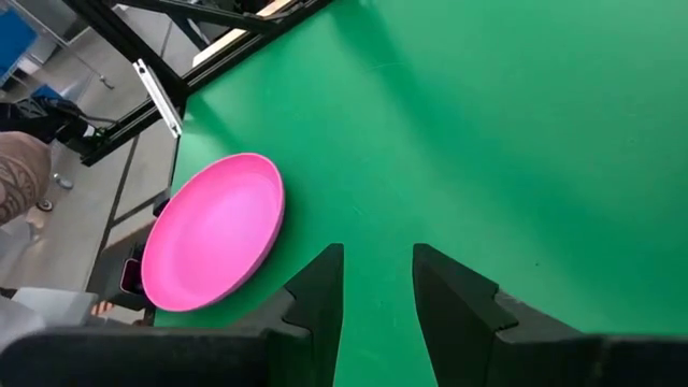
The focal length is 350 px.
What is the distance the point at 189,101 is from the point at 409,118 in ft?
1.609

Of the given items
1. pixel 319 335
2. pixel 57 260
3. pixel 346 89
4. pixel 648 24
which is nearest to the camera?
pixel 319 335

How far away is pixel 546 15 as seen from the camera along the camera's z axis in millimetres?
363

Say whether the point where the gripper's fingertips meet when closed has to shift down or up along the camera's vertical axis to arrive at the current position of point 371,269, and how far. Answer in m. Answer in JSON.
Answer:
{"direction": "down", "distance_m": 0.044}

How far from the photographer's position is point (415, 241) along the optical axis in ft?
0.960

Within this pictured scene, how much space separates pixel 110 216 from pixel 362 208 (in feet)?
8.397

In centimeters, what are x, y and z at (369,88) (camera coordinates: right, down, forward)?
(2.9, -13.4, 43.5)

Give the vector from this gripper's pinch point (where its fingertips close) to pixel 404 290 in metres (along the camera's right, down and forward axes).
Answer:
(0.036, 0.056, 0.164)

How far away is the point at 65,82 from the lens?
3.882 meters

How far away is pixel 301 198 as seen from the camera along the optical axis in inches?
15.10

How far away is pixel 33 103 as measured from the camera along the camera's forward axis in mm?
633

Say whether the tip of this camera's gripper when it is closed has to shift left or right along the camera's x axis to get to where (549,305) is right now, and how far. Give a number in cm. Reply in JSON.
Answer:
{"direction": "right", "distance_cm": 12.1}

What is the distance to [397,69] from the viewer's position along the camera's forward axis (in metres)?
0.430

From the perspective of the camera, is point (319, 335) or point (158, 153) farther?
point (158, 153)

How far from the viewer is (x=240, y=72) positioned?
0.640m

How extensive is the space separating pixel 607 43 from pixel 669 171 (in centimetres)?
14.4

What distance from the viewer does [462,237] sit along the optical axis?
27.5 centimetres

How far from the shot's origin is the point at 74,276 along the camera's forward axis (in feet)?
6.971

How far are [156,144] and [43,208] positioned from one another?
126.5cm

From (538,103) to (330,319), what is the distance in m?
0.313

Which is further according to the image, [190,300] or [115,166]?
[115,166]

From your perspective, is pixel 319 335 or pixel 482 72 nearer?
pixel 319 335

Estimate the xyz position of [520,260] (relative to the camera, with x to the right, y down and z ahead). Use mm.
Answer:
(124, 46, 246)

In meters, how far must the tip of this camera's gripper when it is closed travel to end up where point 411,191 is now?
0.219

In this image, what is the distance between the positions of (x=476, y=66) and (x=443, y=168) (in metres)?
0.134

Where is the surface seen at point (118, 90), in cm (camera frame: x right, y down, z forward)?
(-235.7, -108.8, 358.4)

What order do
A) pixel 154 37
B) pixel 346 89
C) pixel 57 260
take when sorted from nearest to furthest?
pixel 346 89
pixel 57 260
pixel 154 37
